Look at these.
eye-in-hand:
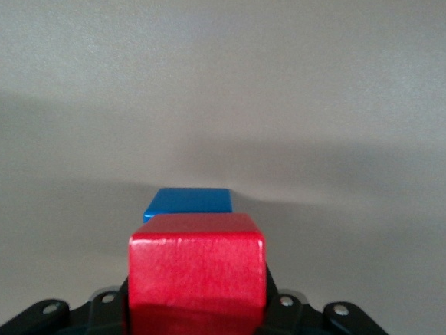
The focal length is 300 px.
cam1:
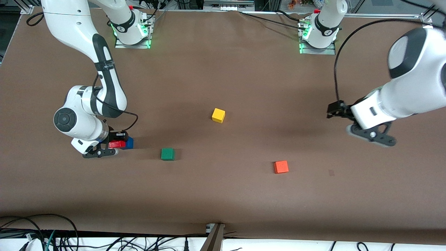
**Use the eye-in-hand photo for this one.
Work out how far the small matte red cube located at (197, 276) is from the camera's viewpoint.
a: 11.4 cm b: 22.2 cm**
a

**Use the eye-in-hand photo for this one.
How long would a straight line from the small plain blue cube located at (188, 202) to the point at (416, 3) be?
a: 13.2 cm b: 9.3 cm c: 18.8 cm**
c

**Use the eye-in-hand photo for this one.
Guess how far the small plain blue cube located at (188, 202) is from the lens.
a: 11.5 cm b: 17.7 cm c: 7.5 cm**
b

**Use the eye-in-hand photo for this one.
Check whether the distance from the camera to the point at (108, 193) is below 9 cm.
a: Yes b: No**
b

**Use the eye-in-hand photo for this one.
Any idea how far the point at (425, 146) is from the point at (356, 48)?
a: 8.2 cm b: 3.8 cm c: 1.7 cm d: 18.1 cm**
a

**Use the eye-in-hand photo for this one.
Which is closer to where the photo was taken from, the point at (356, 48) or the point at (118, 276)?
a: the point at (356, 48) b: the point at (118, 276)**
a

